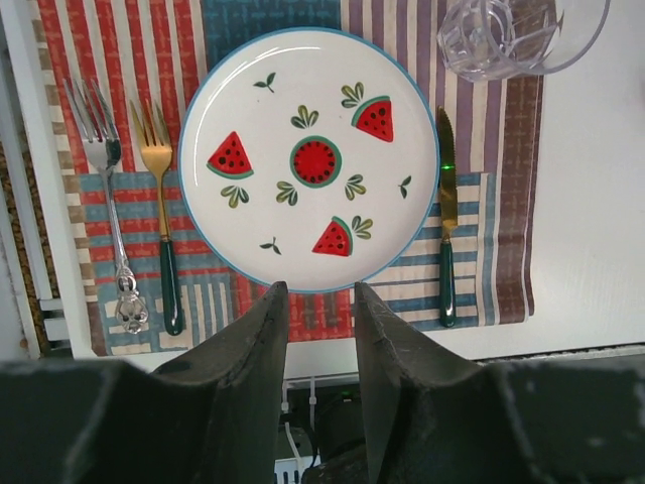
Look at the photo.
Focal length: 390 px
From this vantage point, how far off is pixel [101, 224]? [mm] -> 315
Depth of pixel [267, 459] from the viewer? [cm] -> 9.5
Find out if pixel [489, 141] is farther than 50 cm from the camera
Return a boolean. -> False
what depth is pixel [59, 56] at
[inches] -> 11.0
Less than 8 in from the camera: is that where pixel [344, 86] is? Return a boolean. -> False
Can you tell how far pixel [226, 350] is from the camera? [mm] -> 84
